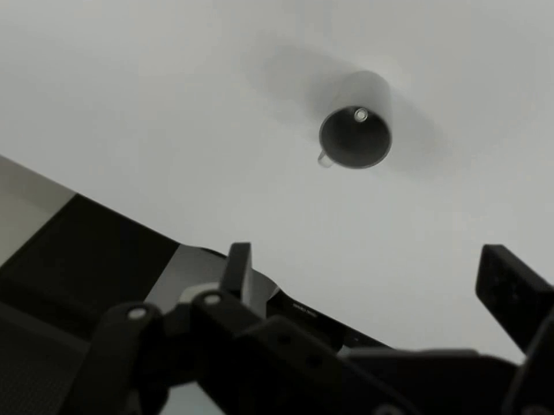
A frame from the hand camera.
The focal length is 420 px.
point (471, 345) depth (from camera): 0.859 m
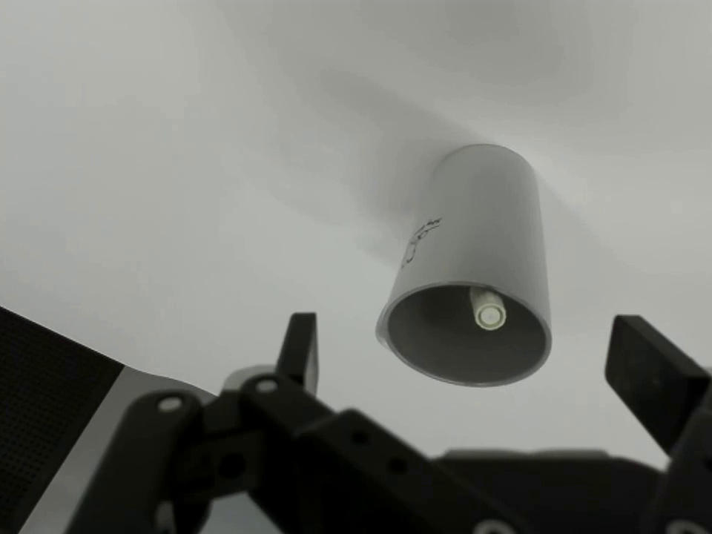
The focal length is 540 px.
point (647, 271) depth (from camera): 0.378 m
